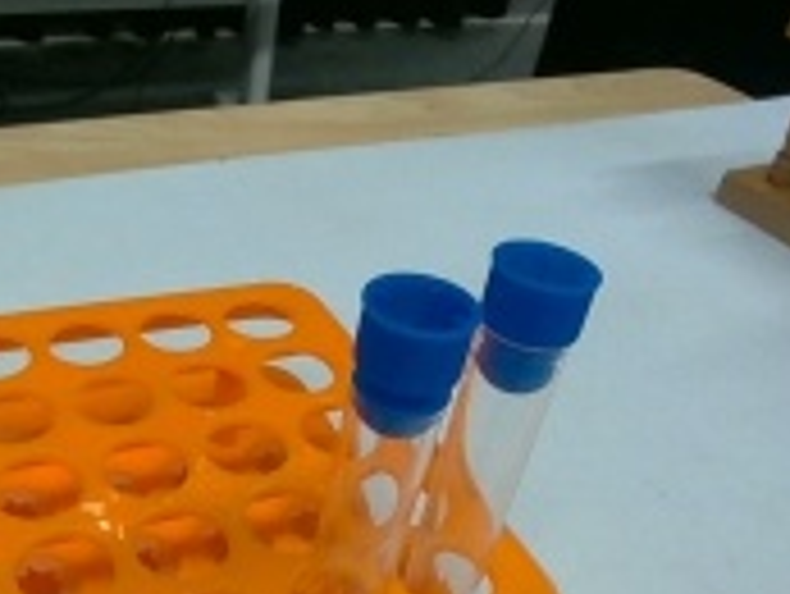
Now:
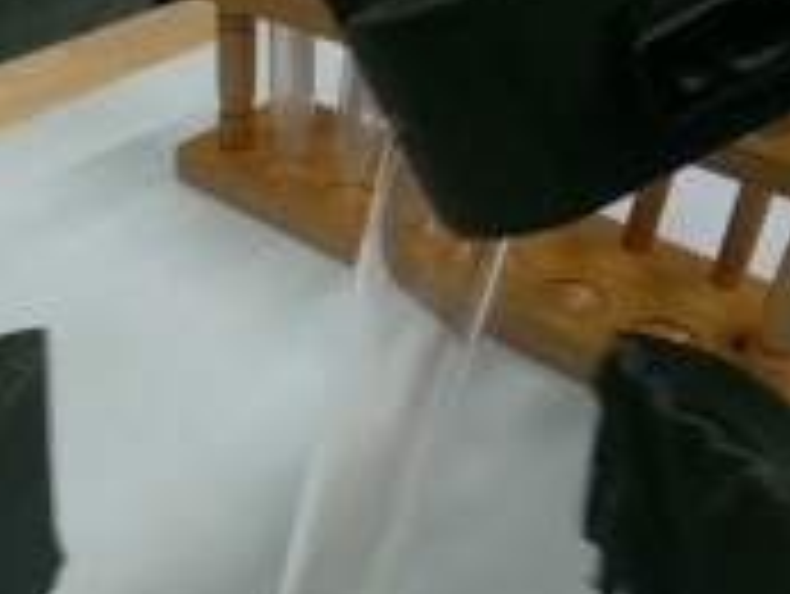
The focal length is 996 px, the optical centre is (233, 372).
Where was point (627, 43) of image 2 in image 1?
moved
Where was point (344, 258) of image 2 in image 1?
out of view
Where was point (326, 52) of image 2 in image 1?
out of view
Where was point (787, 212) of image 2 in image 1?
out of view
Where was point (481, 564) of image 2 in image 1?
out of view
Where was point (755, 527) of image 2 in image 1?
on the gripper
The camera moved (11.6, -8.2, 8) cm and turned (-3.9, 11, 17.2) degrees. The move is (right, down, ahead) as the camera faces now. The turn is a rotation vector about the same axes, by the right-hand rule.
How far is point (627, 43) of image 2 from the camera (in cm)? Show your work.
Match in image 1: it moved, so can't triangulate
Estimated depth: about 7.6 cm
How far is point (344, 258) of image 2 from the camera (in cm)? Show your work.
Match in image 1: out of view, so can't triangulate
Estimated depth: about 34.8 cm
